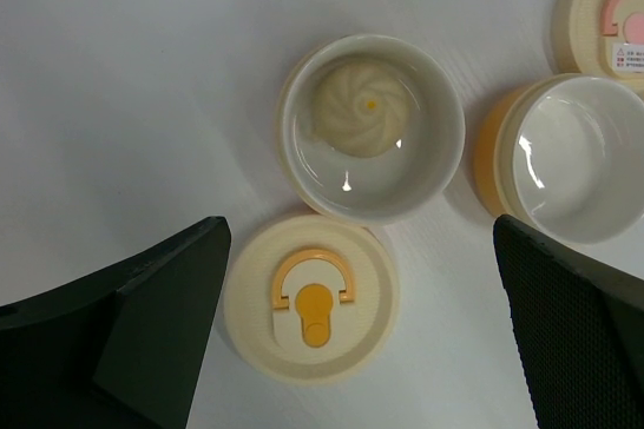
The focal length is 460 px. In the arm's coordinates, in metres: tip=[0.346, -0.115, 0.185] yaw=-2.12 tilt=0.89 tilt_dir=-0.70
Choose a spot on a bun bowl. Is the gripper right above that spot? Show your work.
Bun bowl: pixel (435, 138)
Spot straight below the gripper: (323, 203)
Error right in the image ≈ 0.073 m
Error up in the image ≈ 0.038 m
Image right, in the arm's axes = (cos(yaw), sin(yaw)) = (cos(-2.12), sin(-2.12)) = (-0.522, -0.853)
Image up, in the arm's axes = (-sin(yaw), cos(yaw)) = (0.853, -0.522)
Move = error right × image right + error up × image up = 0.073 × (-0.522, -0.853) + 0.038 × (0.853, -0.522) = (-0.006, -0.082) m
Goal = tip + move = (0.346, -0.115) + (-0.006, -0.082) = (0.340, -0.197) m
Length of the move = √((-0.006)² + (-0.082)²) = 0.082 m
Lined up (within 0.02 m)? 0.082 ≥ 0.02, so no
